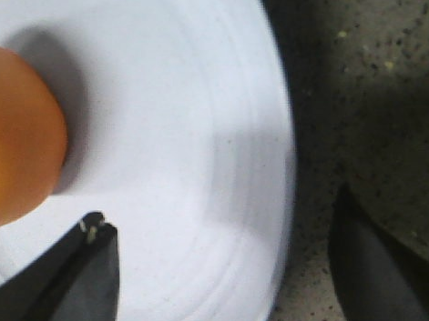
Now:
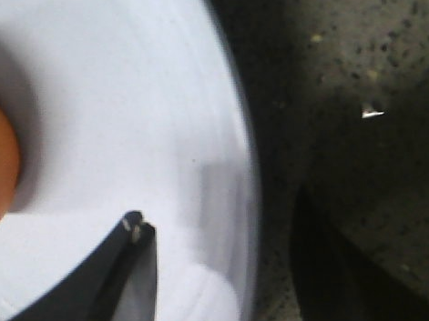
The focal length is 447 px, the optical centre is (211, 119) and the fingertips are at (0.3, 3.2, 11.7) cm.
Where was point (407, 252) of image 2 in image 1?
[415, 219]
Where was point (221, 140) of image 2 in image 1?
[256, 121]
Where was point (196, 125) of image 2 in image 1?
[233, 109]
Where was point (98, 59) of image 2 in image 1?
[147, 52]
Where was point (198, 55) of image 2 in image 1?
[238, 47]
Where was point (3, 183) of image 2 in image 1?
[50, 164]
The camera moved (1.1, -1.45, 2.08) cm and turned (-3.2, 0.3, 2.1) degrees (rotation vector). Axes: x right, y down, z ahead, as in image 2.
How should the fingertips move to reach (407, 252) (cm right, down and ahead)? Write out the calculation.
Same point in image 1: (415, 219)
Lens distortion: small
Corrected for the turn = (415, 219) rotated by (3.2, -0.3, -2.1) degrees = (413, 186)
Disparity in y = 186 - 252 = -66 px
Pixels from centre = 186 - 119 = 67 px
Depth = (focal length * move down - pixels from centre * move ahead) / disparity = (447 * (-1.45) - 67 * 2.08) / (-66) = (-648.15 - 139.36) / (-66) = -787.51 / (-66) = 11.9 cm
Right of the camera = (x - centre x) * depth / focal length = (407 - 211) * 11.9 / 447 = 5.2 cm
Down from the camera = (y - centre y) * depth / focal length = (252 - 119) * 11.9 / 447 = 3.5 cm
From the fingertips = (right, down, depth) - fingertips = (5.2, 3.5, 11.9) - (0.3, 3.2, 11.7) = (4.9, 0.3, 0.2) cm
Would the fingertips close on that exact spot? maybe
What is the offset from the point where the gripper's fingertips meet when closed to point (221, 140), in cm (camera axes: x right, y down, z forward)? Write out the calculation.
Same point in image 1: (256, 121)
Lens distortion: small
Corrected for the turn = (256, 121) rotated by (3.2, -0.3, -2.1) degrees = (253, 94)
Disparity in y = 94 - 140 = -46 px
Pixels from centre = 94 - 119 = -25 px
Depth = (focal length * move down - pixels from centre * move ahead) / disparity = (447 * (-1.45) - (-25) * 2.08) / (-46) = (-648.15 - (-52)) / (-46) = -596.15 / (-46) = 13.0 cm
Right of the camera = (x - centre x) * depth / focal length = (221 - 211) * 13.0 / 447 = 0.3 cm
Down from the camera = (y - centre y) * depth / focal length = (140 - 119) * 13.0 / 447 = 0.6 cm
From the fingertips = (right, down, depth) - fingertips = (0.3, 0.6, 13.0) - (0.3, 3.2, 11.7) = (0.0, -2.6, 1.3) cm
Would the fingertips close on that exact spot? no
